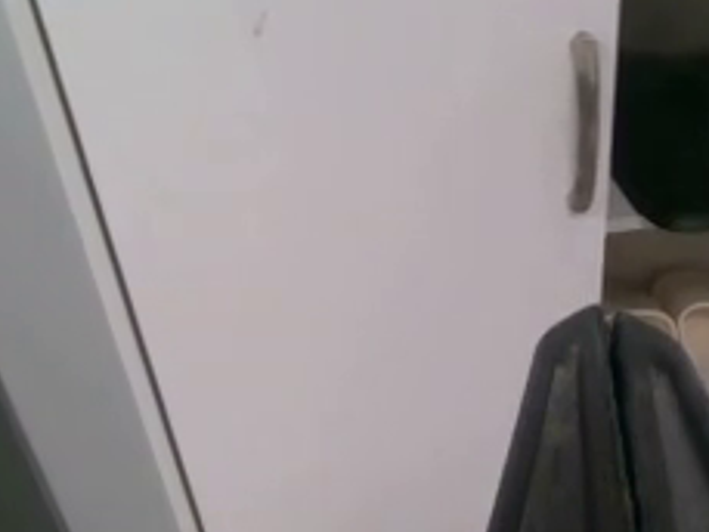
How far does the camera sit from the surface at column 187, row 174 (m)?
0.476 m
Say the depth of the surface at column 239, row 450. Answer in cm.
57.4 cm
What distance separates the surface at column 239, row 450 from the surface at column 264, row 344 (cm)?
7.5 cm
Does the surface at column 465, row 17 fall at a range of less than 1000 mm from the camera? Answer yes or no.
Yes
